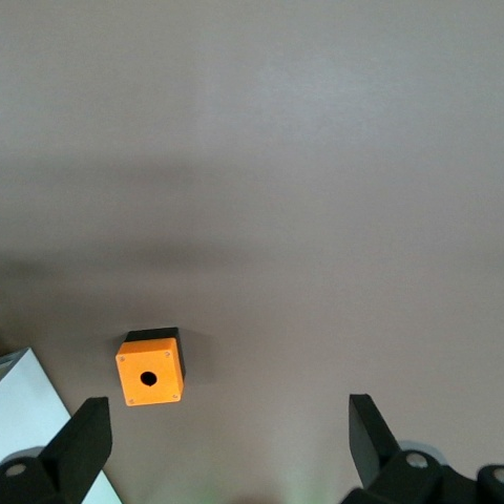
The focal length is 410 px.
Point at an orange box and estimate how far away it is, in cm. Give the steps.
Location: (150, 362)
Opposite edges: (146, 329), (154, 404)
Apparent span = √((154 − 146)² + (404 − 329)²) = 75 px
Real span ≈ 9.9 cm
Depth = focal length × real span ÷ apparent span = 410 × 9.9 ÷ 75 = 54.1 cm
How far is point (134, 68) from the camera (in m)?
0.472
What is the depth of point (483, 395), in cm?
62.3
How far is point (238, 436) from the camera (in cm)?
63.1
